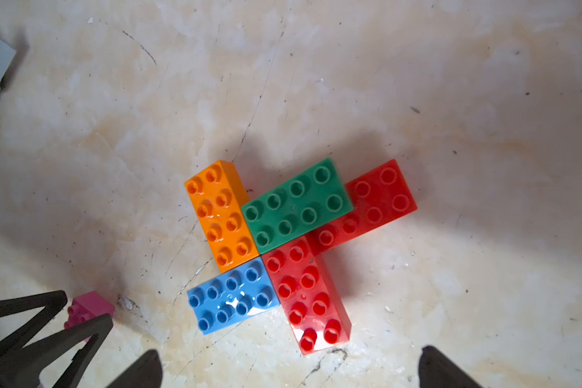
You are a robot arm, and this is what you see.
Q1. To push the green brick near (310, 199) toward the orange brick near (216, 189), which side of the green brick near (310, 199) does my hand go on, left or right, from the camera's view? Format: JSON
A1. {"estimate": "right"}

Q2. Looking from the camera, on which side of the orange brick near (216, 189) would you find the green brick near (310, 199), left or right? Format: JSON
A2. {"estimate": "right"}

